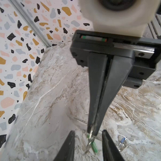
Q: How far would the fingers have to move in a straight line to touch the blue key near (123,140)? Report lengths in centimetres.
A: 26 cm.
